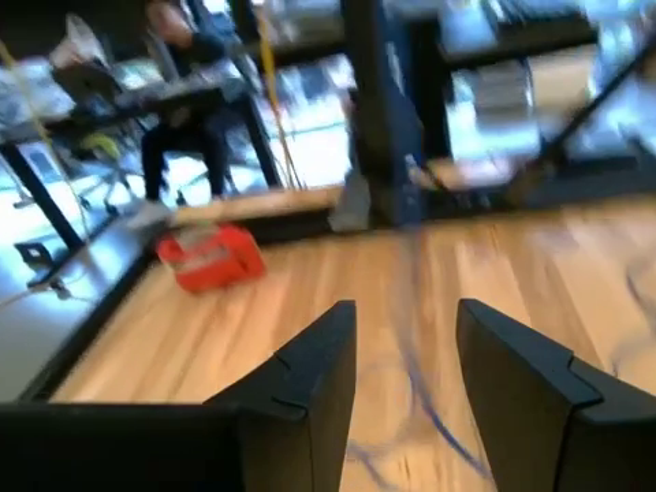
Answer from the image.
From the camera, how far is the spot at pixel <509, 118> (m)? 2.856 m
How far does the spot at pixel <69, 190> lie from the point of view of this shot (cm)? 335.0 cm
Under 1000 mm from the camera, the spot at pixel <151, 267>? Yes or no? Yes
